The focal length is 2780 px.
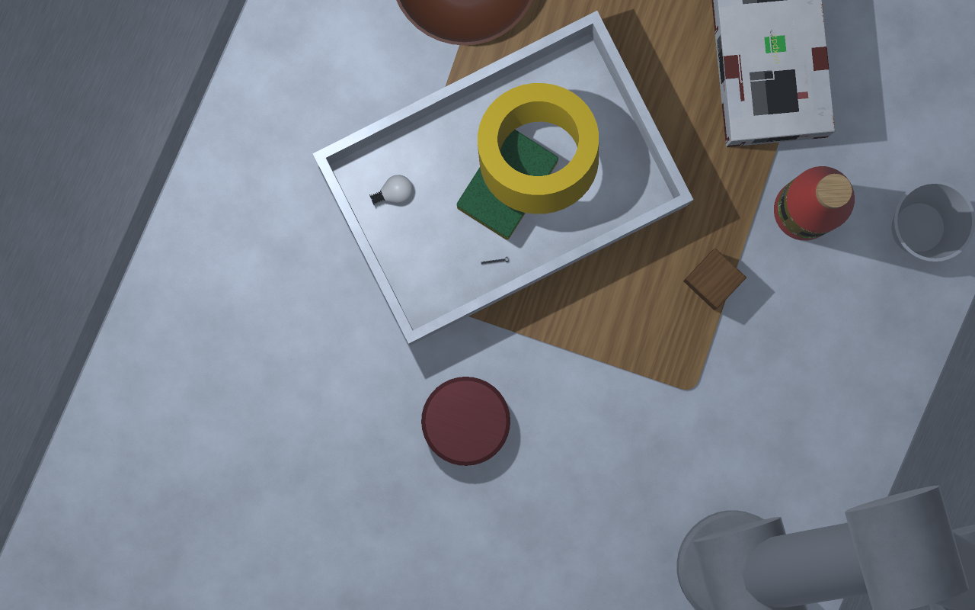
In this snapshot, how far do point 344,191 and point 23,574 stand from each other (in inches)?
18.91

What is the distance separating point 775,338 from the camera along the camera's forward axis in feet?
8.826

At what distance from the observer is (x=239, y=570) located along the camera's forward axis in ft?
8.793

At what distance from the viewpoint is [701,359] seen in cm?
268.6

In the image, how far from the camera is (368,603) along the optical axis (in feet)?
8.790

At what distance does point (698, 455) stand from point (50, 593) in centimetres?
63.8

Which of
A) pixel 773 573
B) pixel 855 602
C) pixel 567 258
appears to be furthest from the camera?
pixel 855 602

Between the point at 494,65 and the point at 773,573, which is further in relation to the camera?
the point at 494,65

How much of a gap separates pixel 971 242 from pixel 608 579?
0.480m

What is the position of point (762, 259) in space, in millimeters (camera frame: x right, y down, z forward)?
(266, -44, 2693)

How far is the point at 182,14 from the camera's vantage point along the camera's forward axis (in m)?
3.411

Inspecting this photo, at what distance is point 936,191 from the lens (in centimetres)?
263.4

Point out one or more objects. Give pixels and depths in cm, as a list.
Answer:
- bulb [394, 191]: 266.2 cm
- cube [714, 279]: 264.8 cm

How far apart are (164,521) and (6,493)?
757 mm

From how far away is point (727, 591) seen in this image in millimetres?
2468

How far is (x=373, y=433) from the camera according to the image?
2.686m

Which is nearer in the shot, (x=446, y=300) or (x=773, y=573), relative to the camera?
(x=773, y=573)

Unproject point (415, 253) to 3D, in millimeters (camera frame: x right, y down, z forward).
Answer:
(-69, -50, 2687)
